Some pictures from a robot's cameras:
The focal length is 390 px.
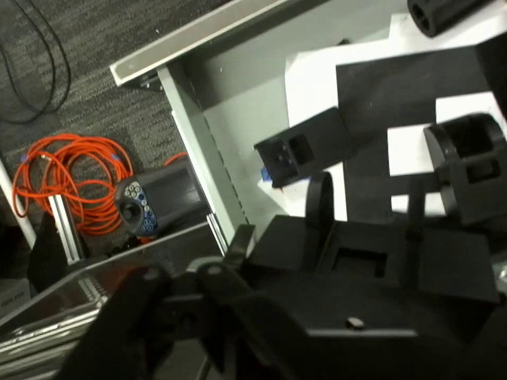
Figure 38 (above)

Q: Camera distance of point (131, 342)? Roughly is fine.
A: about 4 in
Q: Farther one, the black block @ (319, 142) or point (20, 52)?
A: point (20, 52)
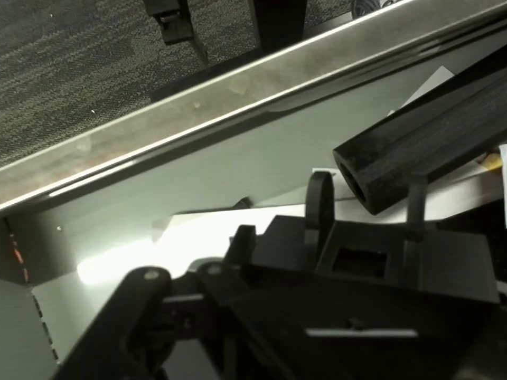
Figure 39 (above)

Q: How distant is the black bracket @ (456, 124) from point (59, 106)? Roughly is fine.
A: about 40 in
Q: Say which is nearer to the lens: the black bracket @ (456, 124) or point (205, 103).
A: point (205, 103)
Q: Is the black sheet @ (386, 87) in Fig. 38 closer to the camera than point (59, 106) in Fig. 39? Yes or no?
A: yes
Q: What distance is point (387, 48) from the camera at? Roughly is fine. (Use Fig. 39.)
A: about 6 in
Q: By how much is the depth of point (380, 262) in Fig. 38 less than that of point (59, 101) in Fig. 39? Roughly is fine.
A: 33 in
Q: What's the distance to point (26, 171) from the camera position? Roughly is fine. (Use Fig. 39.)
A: about 6 in
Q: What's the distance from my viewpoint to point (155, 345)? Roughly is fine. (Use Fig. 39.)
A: about 4 in
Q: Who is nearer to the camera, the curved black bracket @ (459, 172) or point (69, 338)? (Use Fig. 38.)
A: the curved black bracket @ (459, 172)
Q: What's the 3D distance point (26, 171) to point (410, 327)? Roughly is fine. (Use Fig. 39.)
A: about 6 in
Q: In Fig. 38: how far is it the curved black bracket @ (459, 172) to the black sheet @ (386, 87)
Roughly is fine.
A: about 4 in
